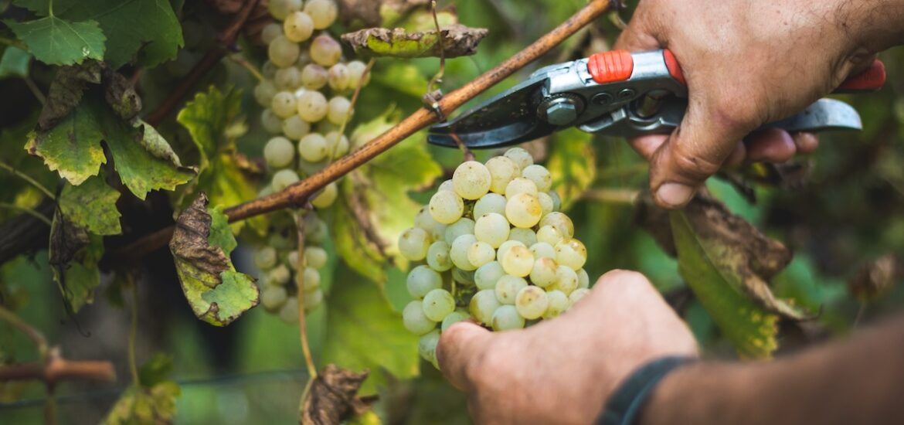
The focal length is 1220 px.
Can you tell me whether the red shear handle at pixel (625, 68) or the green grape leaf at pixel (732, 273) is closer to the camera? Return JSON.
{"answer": "red shear handle"}
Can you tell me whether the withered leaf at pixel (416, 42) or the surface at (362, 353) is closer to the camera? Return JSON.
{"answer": "withered leaf at pixel (416, 42)"}
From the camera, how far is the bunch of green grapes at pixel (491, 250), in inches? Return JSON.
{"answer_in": 19.8}
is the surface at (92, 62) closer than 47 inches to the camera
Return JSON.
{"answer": true}
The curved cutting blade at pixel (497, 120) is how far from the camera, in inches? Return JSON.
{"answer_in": 22.6}
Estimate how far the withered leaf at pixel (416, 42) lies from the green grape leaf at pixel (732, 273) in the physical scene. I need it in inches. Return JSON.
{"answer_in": 9.2}
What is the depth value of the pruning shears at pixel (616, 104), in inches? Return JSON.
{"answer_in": 22.6}
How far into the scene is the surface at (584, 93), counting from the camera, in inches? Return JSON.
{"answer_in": 21.9}
